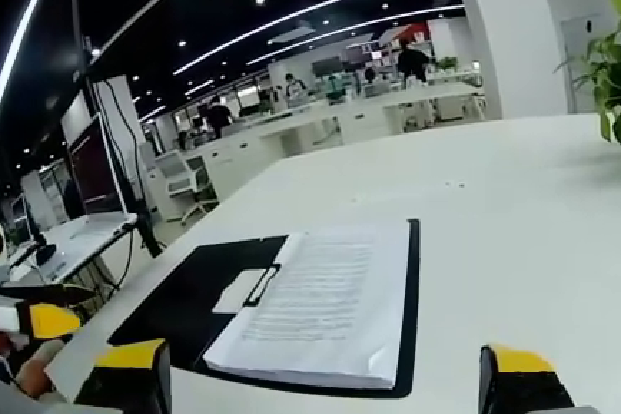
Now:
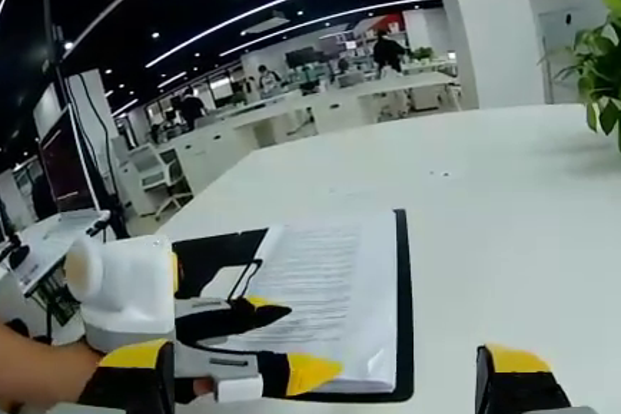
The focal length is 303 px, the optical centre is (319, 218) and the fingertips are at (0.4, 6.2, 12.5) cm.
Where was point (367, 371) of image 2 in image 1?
[367, 368]
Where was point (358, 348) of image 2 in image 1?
[361, 347]
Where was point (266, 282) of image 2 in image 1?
[283, 285]
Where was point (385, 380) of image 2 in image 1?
[385, 376]
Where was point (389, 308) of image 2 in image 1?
[396, 310]
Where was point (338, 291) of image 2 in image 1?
[349, 294]
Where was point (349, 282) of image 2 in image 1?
[360, 287]
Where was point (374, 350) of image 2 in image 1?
[376, 348]
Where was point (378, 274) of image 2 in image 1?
[387, 279]
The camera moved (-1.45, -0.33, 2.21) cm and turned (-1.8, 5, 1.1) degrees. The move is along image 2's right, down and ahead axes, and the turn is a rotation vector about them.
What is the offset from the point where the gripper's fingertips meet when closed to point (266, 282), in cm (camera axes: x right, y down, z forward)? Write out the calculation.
In image 1: (283, 285)
Lens distortion: small
With the camera's turn undone = (283, 285) rotated by (1.8, -5, -1.1) degrees = (257, 277)
Parallax in x = 257 - 266 = -9 px, too small to triangulate
Depth: about 38.4 cm
Right of the camera: about -6.9 cm
Down from the camera: about 8.4 cm
From the fingertips = (right, down, depth) - fingertips = (-6.9, 8.4, 38.4) - (0.4, 6.2, 12.5) = (-7.3, 2.2, 25.9) cm
Between the fingers? no
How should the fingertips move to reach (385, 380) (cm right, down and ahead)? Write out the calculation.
In image 1: (385, 376)
Lens distortion: noticeable, but triangulation still works here
With the camera's turn undone = (385, 376) rotated by (1.8, -5, -1.1) degrees = (360, 361)
Parallax in x = 360 - 385 = -25 px
Pixels from centre = 360 - 319 = 41 px
Depth = (focal length * move right - pixels from centre * move ahead) / parallax = (303 * (-1.45) - 41 * 2.21) / (-25) = (-439.35 - 90.61) / (-25) = -529.96 / (-25) = 21.2 cm
Right of the camera: about 5.2 cm
Down from the camera: about 12.8 cm
From the fingertips = (right, down, depth) - fingertips = (5.2, 12.8, 21.2) - (0.4, 6.2, 12.5) = (4.8, 6.6, 8.7) cm
Between the fingers? no
